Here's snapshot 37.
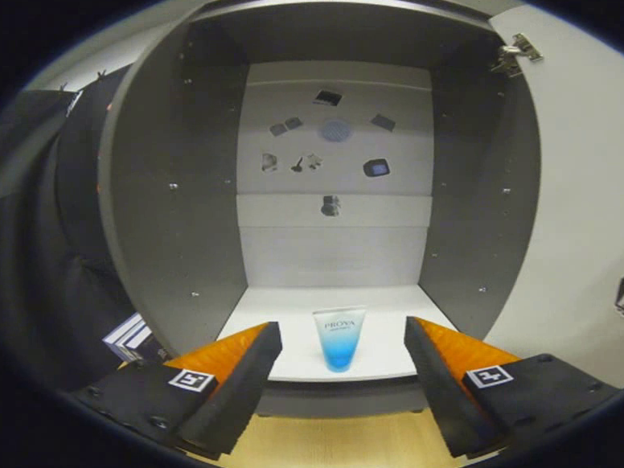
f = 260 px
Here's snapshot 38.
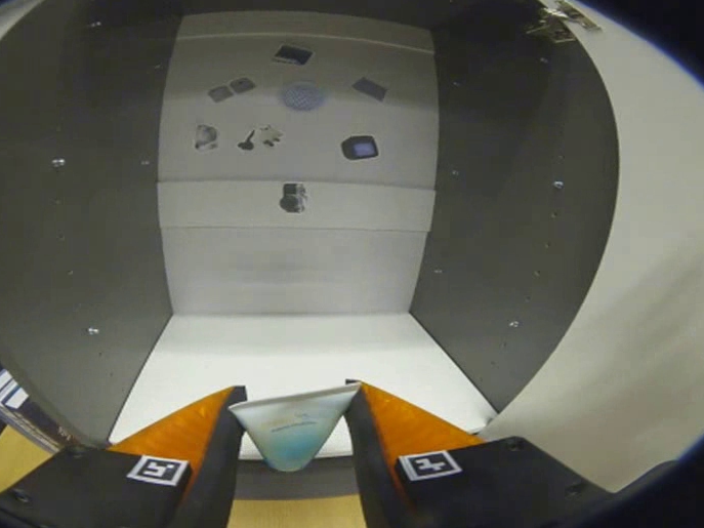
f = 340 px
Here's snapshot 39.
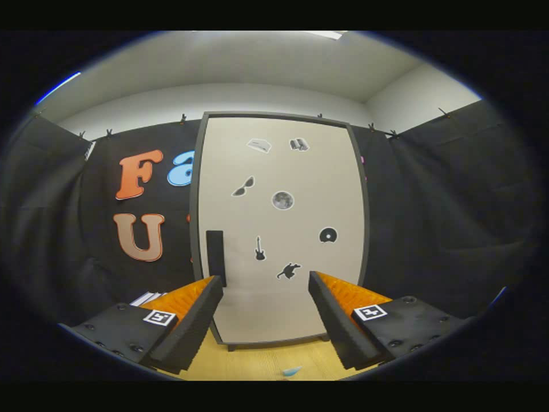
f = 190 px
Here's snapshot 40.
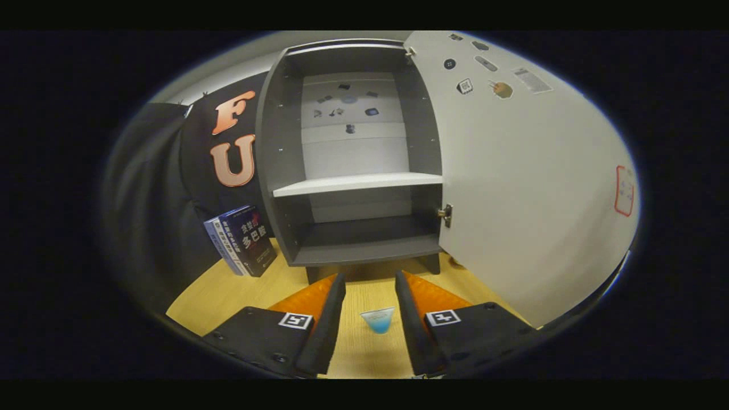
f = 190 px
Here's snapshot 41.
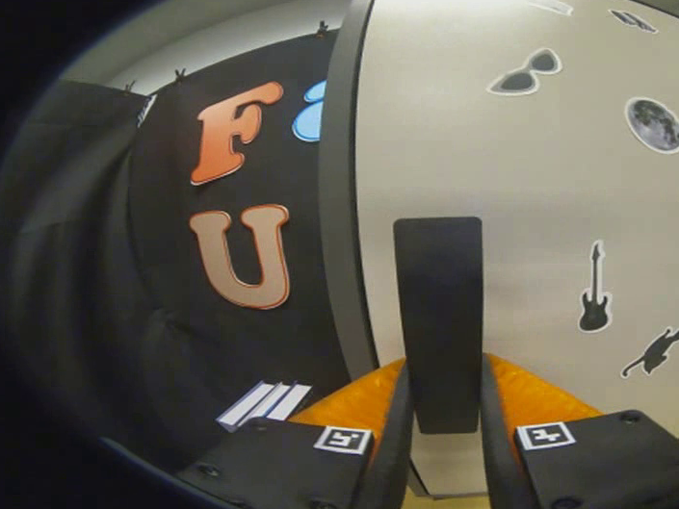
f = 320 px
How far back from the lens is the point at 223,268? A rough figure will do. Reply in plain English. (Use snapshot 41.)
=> Roughly 86 centimeters.
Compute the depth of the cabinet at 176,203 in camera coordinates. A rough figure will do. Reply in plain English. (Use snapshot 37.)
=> Looks like 29 centimeters.
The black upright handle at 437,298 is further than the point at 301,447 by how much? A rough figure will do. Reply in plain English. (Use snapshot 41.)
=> It's 4 centimeters deeper.
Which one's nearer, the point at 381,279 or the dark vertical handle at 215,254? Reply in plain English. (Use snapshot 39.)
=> the dark vertical handle at 215,254
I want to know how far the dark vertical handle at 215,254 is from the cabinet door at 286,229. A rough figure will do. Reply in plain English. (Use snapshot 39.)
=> 17 centimeters or so.
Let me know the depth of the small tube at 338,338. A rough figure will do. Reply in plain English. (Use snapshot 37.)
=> That's 28 centimeters.
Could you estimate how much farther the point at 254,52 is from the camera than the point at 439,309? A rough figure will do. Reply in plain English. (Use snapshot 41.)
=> Around 72 centimeters deeper.
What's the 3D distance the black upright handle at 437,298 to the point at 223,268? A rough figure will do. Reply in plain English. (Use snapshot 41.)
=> It's about 83 centimeters.
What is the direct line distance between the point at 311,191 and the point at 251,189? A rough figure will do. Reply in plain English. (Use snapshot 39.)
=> Estimated: 14 centimeters.
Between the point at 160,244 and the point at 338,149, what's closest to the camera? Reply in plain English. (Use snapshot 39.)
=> That's the point at 338,149.
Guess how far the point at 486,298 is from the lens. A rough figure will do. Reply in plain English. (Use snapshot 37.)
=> Close to 28 centimeters.
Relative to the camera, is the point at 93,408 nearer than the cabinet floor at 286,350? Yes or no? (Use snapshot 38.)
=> yes
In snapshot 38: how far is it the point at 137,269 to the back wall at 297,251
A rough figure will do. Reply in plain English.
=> Around 23 centimeters.
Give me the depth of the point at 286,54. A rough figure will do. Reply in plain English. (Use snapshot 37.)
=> Maybe 39 centimeters.
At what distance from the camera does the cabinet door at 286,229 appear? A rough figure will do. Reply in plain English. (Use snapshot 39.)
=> The camera is 41 centimeters from the cabinet door at 286,229.
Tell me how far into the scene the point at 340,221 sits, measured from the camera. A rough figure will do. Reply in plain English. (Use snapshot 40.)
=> 73 centimeters or so.
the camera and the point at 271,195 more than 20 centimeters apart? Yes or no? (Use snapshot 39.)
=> yes
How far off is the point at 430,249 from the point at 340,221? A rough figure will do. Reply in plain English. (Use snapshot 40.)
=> I'd say 39 centimeters.
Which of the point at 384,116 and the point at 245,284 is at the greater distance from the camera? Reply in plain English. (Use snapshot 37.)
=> The point at 245,284 is deeper.
